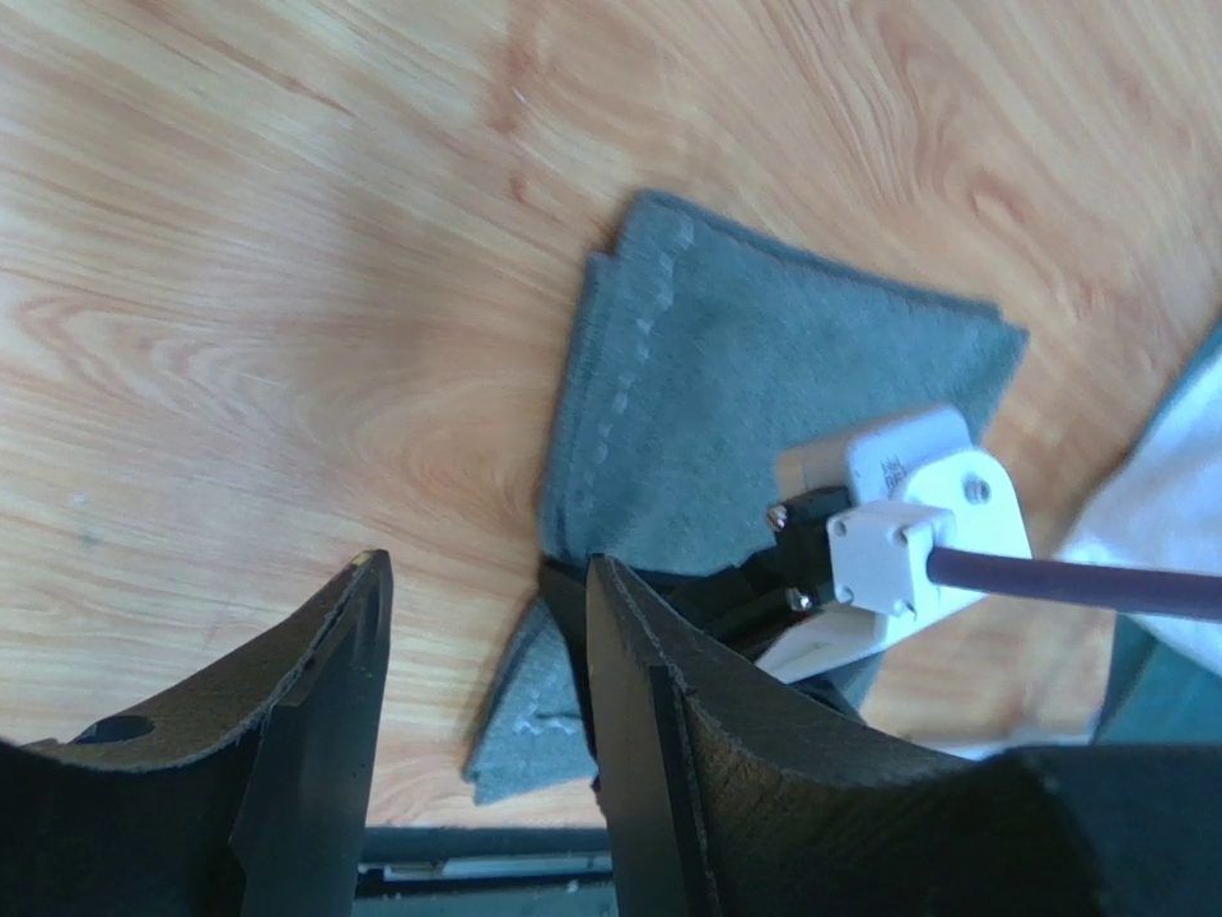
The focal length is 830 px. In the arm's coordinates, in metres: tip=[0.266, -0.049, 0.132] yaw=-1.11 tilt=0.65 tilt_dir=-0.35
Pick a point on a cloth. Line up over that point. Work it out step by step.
Cloth: at (750, 348)
Spot straight below the gripper: (286, 367)
Offset right in the picture ≈ 0.188 m
Offset up in the picture ≈ -0.020 m (measured in the arm's xy plane; from this camera angle, the point appears above the landing spot)
Picture right, in the arm's axes = (cos(yaw), sin(yaw)) = (cos(-1.11), sin(-1.11)) = (0.445, -0.896)
Picture up, in the arm's axes = (-sin(yaw), cos(yaw)) = (0.896, 0.445)
Move = offset right × picture right + offset up × picture up = 0.188 × (0.445, -0.896) + (-0.020) × (0.896, 0.445) = (0.066, -0.177) m
Target = tip + move = (0.266, -0.049) + (0.066, -0.177) = (0.332, -0.226) m
Distance to move = √(0.066² + (-0.177)²) = 0.189 m
Lined up to begin with (within 0.02 m)? 0.189 ≥ 0.02, so no
